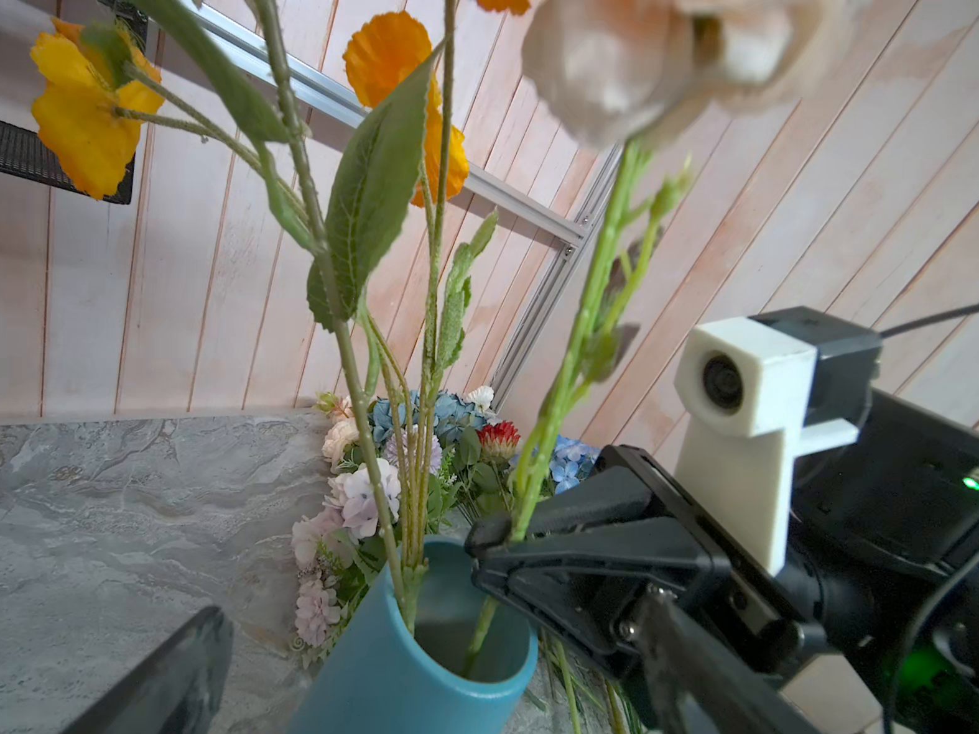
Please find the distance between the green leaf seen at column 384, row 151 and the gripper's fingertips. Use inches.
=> ~4.4 inches
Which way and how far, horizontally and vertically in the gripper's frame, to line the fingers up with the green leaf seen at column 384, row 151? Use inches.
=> Left by 0.4 inches, up by 3.5 inches
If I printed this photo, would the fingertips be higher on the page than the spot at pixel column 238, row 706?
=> Yes
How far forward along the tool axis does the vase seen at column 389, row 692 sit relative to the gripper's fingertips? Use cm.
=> ~3.0 centimetres
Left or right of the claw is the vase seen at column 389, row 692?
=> Left
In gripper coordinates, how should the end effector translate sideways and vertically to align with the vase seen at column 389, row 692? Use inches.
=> Left by 0.6 inches, down by 3.1 inches
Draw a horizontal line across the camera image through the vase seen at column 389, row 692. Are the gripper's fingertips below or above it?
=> Above
